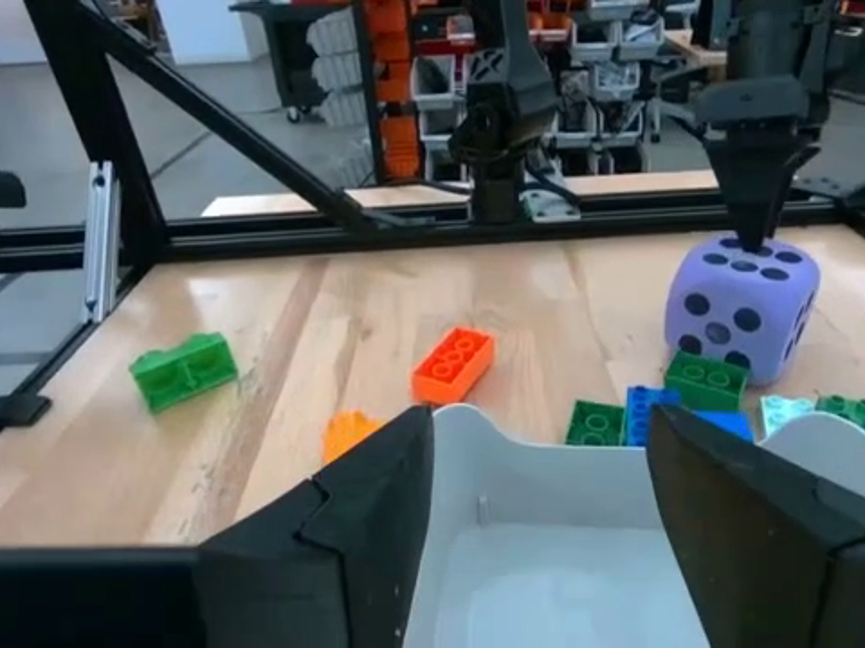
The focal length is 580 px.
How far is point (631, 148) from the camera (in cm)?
216.2
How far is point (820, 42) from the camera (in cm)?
34.6
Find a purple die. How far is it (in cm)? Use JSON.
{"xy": [741, 296], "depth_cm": 36.4}
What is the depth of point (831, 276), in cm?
51.7
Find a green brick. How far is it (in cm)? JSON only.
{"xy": [709, 380], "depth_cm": 36.7}
